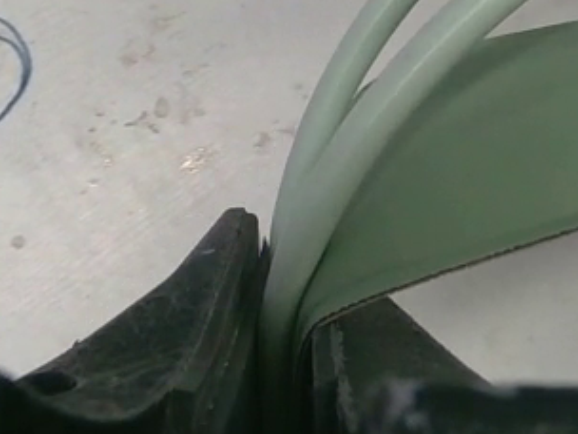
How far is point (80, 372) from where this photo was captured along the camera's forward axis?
0.263ft

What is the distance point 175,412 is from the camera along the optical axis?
0.202 feet

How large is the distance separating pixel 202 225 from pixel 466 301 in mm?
144

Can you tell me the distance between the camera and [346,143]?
9.7 cm

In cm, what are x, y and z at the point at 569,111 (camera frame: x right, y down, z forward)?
(3.5, -1.3, 10.1)

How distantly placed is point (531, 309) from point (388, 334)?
367 mm

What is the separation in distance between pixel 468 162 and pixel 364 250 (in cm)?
1.7

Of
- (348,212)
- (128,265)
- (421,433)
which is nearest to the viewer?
(421,433)

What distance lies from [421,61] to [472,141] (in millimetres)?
16

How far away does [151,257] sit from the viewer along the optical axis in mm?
433

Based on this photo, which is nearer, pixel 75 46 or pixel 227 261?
pixel 227 261

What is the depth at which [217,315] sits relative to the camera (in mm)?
96

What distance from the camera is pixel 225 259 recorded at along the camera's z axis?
11.5 cm

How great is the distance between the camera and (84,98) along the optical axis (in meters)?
0.435

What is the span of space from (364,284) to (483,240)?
0.015 m

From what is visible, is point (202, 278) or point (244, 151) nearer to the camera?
point (202, 278)

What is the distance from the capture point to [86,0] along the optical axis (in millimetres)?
436

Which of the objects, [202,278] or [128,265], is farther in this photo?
[128,265]

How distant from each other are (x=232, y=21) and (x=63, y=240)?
14.5 centimetres

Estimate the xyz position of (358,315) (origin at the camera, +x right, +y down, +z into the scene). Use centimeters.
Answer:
(0.8, 1.1, 9.6)

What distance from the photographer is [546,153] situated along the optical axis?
98 mm

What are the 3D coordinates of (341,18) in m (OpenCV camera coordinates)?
(0.029, -0.108, 0.438)

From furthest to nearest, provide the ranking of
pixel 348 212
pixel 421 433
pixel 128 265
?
pixel 128 265, pixel 348 212, pixel 421 433
